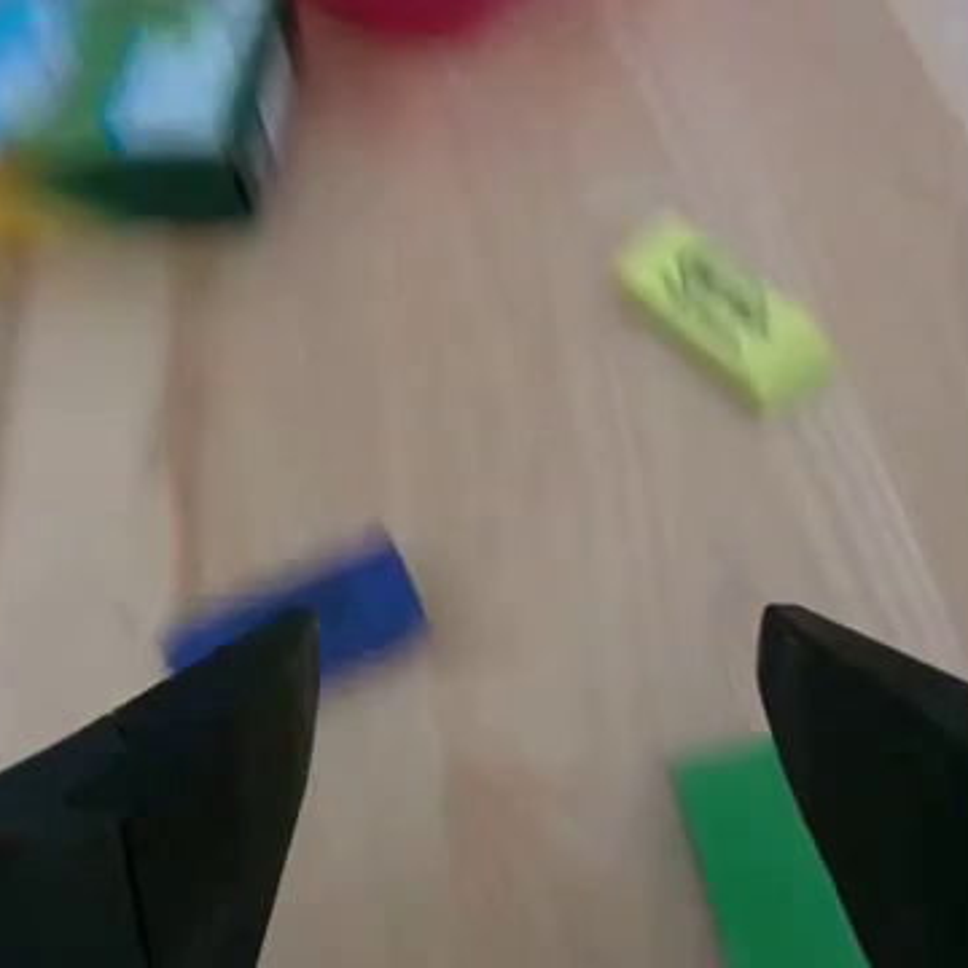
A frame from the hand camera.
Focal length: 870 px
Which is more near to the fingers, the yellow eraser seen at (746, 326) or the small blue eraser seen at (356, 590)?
the small blue eraser
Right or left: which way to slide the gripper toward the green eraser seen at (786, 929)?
right
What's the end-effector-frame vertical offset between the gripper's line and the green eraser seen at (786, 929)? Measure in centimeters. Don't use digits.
down by five centimetres
